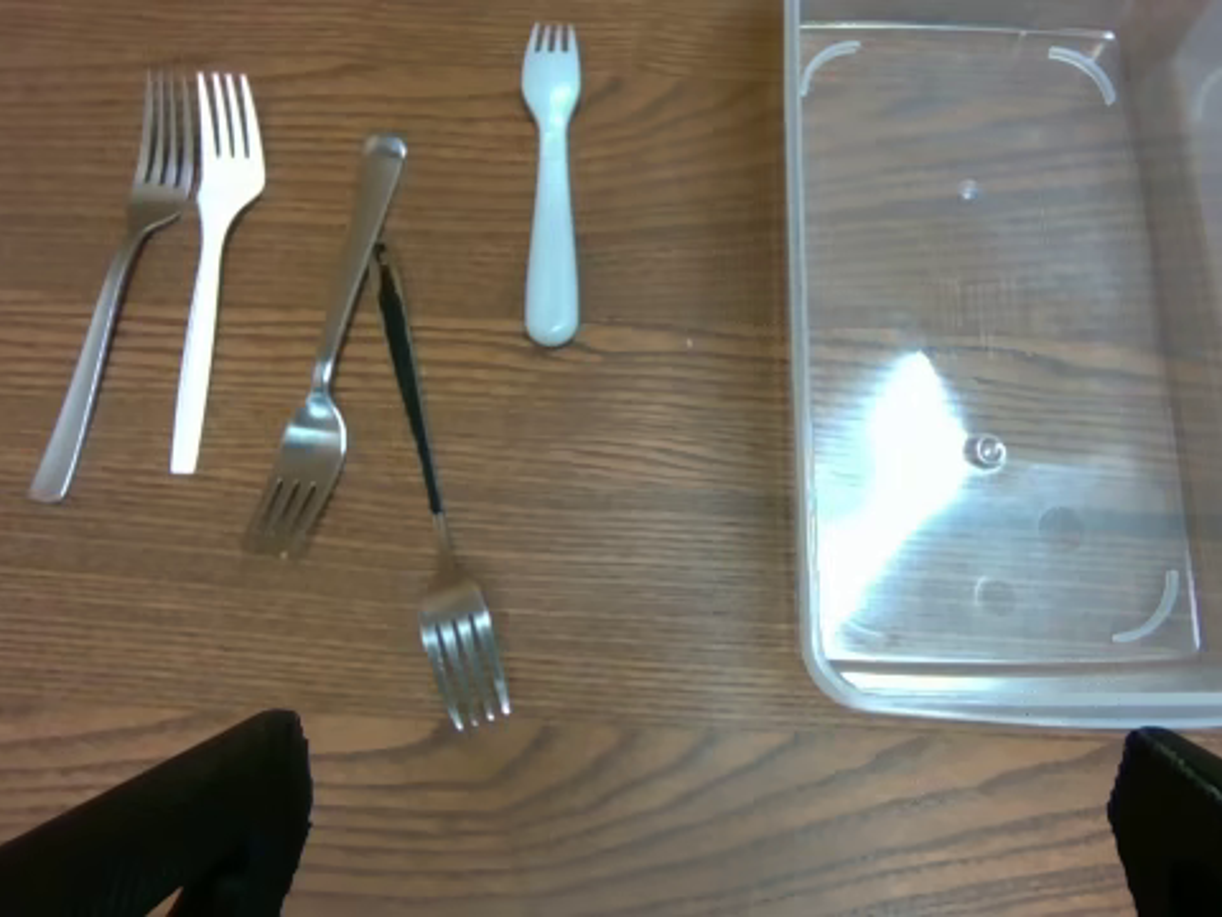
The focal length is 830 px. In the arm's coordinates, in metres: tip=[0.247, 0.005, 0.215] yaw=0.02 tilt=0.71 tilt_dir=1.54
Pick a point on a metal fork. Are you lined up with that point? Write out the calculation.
Metal fork: at (166, 156)
Where the gripper would land, going straight down: (684, 697)
Gap right in the picture ≈ -0.228 m
Gap up in the picture ≈ 0.224 m
Picture right, in the arm's axes = (cos(yaw), sin(yaw)) = (cos(0.02), sin(0.02)) = (1.000, 0.020)
Picture up, in the arm's axes = (-sin(yaw), cos(yaw)) = (-0.020, 1.000)
Move = gap right × picture right + gap up × picture up = -0.228 × (1.000, 0.020) + 0.224 × (-0.020, 1.000) = (-0.232, 0.219) m
New position = tip + move = (0.247, 0.005) + (-0.232, 0.219) = (0.015, 0.224) m
Distance to move = √((-0.232)² + 0.219²) = 0.319 m
Lined up (within 0.02 m)? 0.319 ≥ 0.02, so no
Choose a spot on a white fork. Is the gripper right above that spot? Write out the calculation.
White fork: at (235, 164)
Where the gripper would land, going straight down: (684, 697)
Gap right in the picture ≈ -0.197 m
Gap up in the picture ≈ 0.220 m
Picture right, in the arm's axes = (cos(yaw), sin(yaw)) = (cos(0.02), sin(0.02)) = (1.000, 0.020)
Picture up, in the arm's axes = (-sin(yaw), cos(yaw)) = (-0.020, 1.000)
Move = gap right × picture right + gap up × picture up = -0.197 × (1.000, 0.020) + 0.220 × (-0.020, 1.000) = (-0.201, 0.216) m
New position = tip + move = (0.247, 0.005) + (-0.201, 0.216) = (0.046, 0.221) m
Distance to move = √((-0.201)² + 0.216²) = 0.295 m
Lined up (within 0.02 m)? 0.295 ≥ 0.02, so no
